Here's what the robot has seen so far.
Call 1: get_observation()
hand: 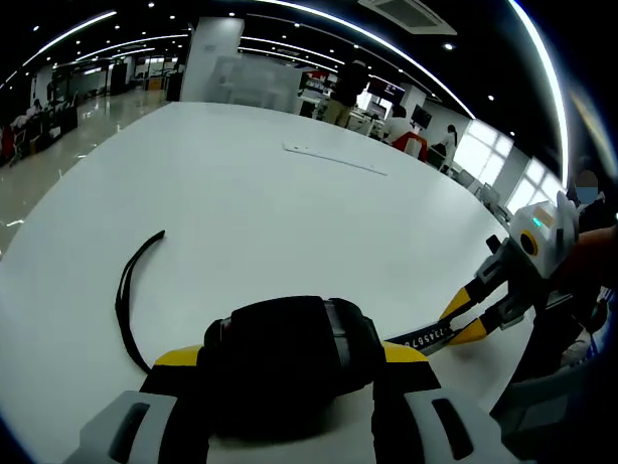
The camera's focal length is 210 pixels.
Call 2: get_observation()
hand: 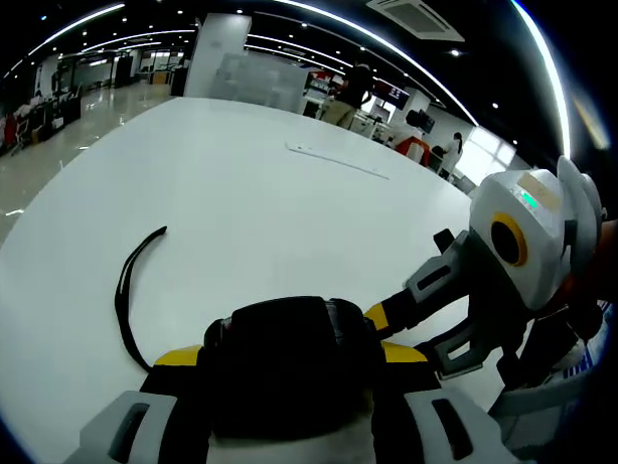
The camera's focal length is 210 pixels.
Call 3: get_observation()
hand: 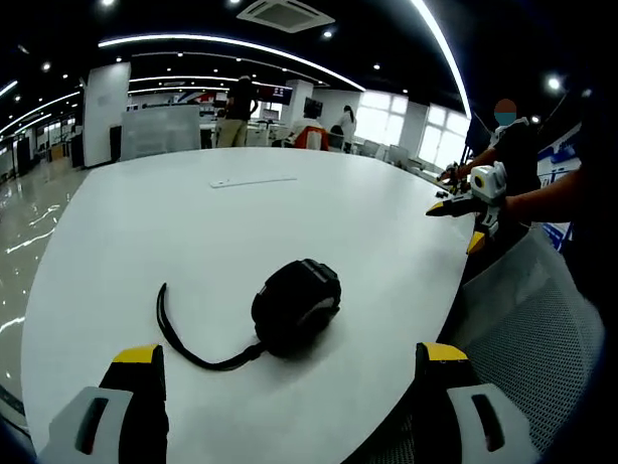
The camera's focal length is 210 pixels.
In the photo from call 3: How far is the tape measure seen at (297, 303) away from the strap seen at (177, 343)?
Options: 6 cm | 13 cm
13 cm
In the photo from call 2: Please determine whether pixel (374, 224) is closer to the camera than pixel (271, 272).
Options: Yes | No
No
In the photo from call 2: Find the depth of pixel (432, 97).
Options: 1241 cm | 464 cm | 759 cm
464 cm
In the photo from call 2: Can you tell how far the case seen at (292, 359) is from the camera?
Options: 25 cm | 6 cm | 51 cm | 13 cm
6 cm
